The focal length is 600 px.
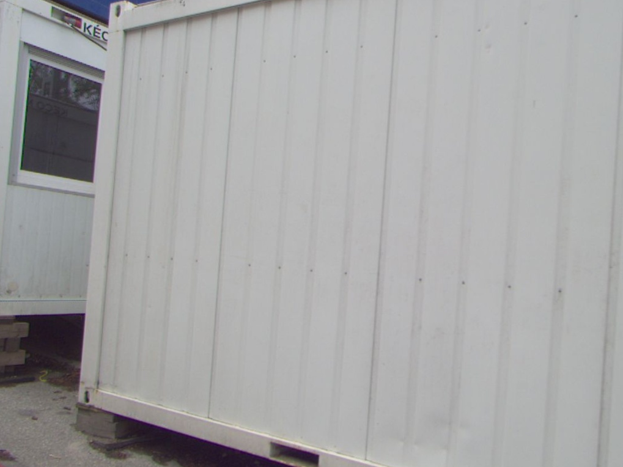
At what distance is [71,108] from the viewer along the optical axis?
8.98m

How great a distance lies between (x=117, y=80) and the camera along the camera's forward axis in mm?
4587

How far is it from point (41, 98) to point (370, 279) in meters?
7.78

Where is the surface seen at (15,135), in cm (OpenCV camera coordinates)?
(-254, -81, 575)

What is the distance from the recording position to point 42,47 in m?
5.92

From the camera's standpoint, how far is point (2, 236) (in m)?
5.57

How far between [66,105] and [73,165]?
1.28 m

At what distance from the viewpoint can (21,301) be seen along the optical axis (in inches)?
229

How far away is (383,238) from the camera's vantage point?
10.3 feet

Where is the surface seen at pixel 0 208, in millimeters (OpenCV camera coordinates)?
(-2621, -196, 5640)

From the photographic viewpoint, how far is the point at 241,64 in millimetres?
3854

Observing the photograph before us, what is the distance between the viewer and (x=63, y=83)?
8.71 metres

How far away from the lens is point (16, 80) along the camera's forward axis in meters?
5.76

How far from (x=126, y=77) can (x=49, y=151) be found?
3986 millimetres

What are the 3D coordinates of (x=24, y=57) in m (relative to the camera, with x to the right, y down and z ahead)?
(-2.48, -1.48, 5.81)
